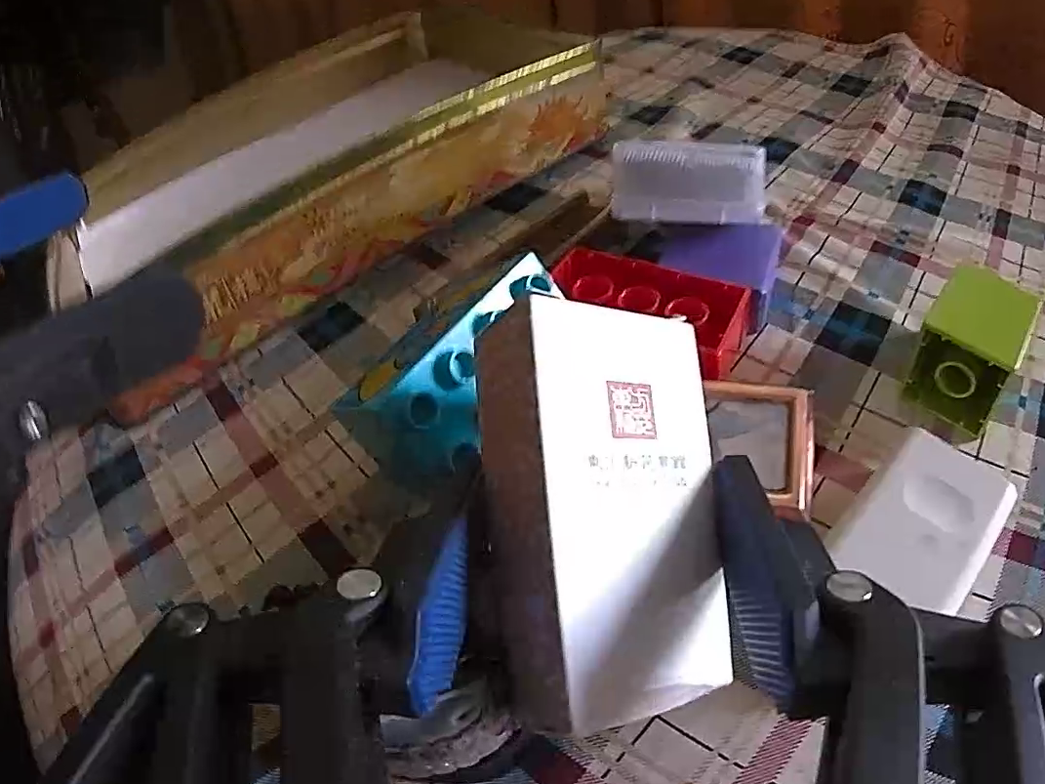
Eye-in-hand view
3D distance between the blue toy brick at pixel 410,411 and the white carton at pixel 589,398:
5.4 centimetres
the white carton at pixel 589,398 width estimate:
4.0 centimetres
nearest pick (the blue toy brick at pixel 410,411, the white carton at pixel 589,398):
the white carton
